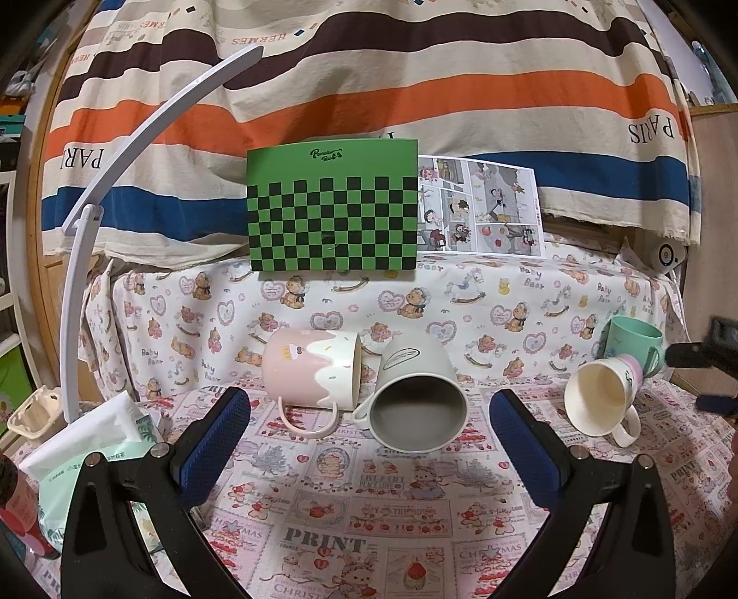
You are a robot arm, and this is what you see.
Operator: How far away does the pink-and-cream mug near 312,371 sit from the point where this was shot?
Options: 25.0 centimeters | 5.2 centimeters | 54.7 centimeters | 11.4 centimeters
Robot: 25.0 centimeters
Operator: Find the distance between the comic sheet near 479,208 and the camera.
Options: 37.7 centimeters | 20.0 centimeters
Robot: 37.7 centimeters
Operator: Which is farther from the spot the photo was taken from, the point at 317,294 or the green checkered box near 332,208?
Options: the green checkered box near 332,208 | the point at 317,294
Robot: the point at 317,294
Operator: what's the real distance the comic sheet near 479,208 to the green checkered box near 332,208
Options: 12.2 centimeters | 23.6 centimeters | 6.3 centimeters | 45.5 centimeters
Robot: 23.6 centimeters
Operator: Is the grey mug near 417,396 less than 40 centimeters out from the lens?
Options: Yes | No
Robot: Yes
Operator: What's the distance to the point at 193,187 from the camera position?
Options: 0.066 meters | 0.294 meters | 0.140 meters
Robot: 0.294 meters
